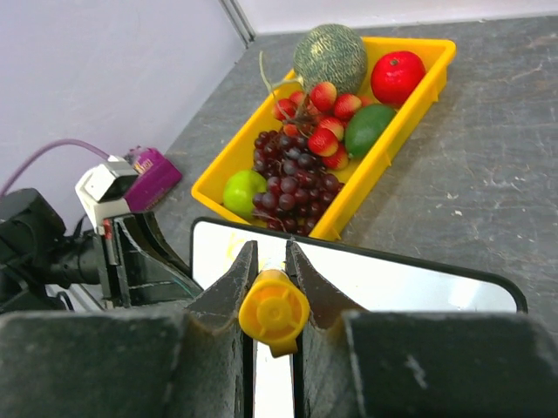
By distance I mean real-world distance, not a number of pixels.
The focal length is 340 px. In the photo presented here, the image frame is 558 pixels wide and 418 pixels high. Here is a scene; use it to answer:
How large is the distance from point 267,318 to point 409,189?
0.407m

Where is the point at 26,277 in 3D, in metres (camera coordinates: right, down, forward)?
(-0.264, 0.072, 0.355)

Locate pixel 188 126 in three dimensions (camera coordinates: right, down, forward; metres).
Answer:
(-0.202, -0.189, 0.776)

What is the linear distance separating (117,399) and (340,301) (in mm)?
63

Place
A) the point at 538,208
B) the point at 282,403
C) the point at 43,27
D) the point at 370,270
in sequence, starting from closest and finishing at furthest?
the point at 370,270
the point at 282,403
the point at 538,208
the point at 43,27

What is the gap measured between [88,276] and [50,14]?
524 millimetres

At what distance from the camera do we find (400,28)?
2.044 feet

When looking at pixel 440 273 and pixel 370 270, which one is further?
pixel 370 270

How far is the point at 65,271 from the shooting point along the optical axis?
1.214ft

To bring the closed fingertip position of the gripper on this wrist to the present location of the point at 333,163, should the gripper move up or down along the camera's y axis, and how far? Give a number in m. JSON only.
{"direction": "up", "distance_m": 0.083}

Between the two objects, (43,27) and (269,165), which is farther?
(43,27)

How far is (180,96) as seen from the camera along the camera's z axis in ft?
2.735

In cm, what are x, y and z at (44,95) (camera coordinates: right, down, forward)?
(-43.5, -21.4, 63.1)

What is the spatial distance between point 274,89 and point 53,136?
0.444m

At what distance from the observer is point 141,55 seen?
739 mm

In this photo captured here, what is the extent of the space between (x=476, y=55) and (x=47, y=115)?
0.753 metres

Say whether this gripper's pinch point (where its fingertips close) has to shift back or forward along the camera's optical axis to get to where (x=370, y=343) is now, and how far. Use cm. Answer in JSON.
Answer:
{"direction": "back", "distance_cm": 11.5}

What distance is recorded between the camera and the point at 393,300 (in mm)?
254

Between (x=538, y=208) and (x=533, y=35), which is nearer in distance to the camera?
(x=538, y=208)

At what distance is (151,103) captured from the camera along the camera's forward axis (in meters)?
0.785

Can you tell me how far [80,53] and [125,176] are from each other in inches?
17.71

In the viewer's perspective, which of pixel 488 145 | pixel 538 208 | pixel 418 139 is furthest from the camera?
pixel 418 139

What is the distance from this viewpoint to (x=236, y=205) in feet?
1.593

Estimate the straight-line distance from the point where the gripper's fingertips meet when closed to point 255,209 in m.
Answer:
0.315

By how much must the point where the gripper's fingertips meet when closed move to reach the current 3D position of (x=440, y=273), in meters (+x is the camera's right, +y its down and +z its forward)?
(0.116, 0.026, 0.087)

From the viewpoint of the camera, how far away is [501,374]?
0.102 ft

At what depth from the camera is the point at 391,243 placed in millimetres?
413
